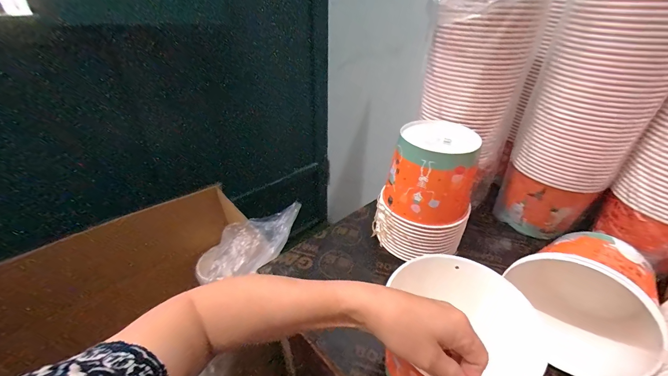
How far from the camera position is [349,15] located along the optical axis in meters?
1.147

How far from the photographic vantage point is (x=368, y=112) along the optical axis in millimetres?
1417

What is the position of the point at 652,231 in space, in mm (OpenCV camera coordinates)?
(528, 73, 481)

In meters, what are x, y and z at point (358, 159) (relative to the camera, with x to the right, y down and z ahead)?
(0.129, -0.155, 1.556)

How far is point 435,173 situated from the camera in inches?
18.50

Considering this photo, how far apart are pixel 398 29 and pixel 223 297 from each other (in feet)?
4.038

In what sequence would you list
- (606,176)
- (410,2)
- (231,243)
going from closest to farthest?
1. (606,176)
2. (231,243)
3. (410,2)

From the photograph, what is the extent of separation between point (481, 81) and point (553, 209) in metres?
0.298

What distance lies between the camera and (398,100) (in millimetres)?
1374

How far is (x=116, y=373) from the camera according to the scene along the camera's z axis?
221 mm

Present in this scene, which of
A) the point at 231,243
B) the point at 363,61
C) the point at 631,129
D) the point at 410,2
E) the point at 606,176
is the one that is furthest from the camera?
the point at 363,61

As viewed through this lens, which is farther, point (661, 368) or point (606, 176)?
point (606, 176)

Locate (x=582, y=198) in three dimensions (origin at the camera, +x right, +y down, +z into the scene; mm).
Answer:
(476, 20, 556)

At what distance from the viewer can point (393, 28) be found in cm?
119.2

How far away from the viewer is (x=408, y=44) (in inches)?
48.39

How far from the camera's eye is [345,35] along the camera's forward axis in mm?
1207

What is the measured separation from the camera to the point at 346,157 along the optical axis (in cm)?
157.6

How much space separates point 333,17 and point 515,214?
984 mm

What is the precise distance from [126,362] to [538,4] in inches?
26.61

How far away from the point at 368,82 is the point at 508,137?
844 mm

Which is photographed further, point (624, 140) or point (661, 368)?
point (624, 140)

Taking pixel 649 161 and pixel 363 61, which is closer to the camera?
pixel 649 161

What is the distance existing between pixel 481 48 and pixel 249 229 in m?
0.663
